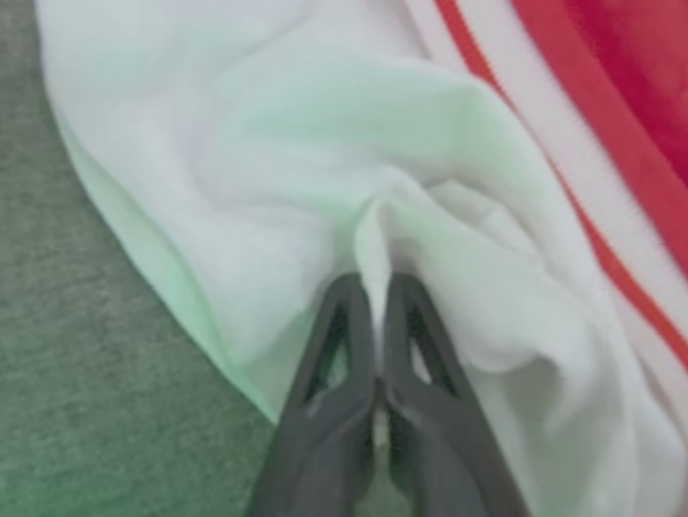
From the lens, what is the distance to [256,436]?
0.329 ft

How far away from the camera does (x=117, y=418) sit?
97 mm

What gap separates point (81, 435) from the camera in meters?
0.096

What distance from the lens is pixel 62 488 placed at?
0.094 meters

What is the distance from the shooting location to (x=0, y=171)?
3.93 inches

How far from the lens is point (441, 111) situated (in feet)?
0.323

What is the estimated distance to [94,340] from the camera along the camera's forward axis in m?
0.098

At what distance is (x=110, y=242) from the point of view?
0.329ft

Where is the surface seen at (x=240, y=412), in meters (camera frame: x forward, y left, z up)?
(0.100, 0.014, -0.022)

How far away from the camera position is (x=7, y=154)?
100mm

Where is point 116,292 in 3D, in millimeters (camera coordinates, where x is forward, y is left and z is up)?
(100, 32, -5)

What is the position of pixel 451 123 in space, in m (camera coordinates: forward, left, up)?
(0.099, -0.016, 0.020)
